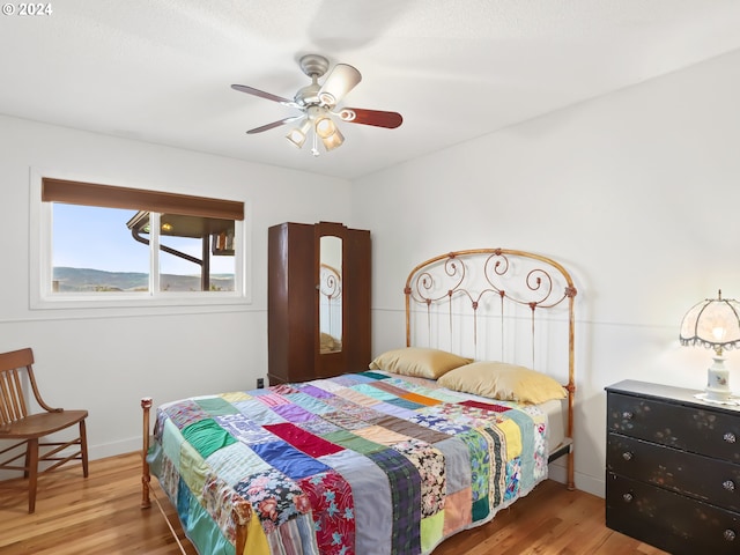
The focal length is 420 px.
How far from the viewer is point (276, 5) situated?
181 centimetres

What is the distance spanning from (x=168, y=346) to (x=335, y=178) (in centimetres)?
244

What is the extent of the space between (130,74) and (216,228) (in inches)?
70.0

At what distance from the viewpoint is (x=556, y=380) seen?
2885mm

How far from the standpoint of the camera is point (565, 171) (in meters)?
2.90

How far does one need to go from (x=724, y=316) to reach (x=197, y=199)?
385 centimetres

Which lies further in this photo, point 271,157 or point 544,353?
point 271,157

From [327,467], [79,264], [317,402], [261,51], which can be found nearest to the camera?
[327,467]

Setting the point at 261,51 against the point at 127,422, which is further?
the point at 127,422

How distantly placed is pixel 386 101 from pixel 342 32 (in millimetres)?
779

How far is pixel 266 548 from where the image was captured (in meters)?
1.42

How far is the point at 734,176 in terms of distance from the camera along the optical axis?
7.25ft

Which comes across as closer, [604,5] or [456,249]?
[604,5]

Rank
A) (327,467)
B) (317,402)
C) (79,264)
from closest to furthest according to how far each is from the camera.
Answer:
(327,467) < (317,402) < (79,264)

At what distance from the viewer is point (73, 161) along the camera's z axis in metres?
3.22

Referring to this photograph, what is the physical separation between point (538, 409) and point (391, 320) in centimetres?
191

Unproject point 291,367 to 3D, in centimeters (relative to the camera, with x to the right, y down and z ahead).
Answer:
(-71, 81, 381)

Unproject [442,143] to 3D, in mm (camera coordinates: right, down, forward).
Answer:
(620, -1147, 3607)

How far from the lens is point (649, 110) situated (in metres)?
2.51

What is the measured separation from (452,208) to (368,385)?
169 cm

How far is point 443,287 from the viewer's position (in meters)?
3.75

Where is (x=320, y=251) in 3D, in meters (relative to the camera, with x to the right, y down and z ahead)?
(-0.47, -0.25, 4.02)

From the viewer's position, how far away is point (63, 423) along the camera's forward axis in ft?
9.05
